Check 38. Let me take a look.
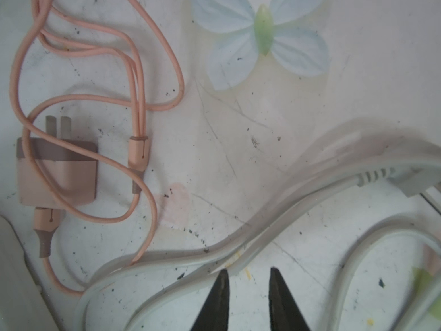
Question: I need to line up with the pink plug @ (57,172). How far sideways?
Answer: 130 mm left

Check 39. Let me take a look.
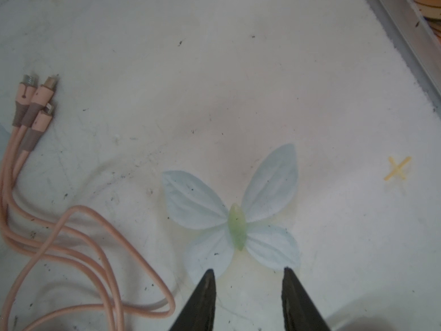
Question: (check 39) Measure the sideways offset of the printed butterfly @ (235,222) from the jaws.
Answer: 9 mm left

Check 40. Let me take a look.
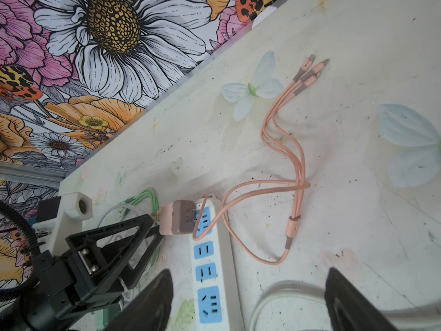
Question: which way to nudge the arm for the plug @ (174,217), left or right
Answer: left

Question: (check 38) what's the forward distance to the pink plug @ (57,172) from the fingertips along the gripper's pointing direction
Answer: approx. 56 mm

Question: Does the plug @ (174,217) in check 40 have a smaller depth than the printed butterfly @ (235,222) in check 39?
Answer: nope

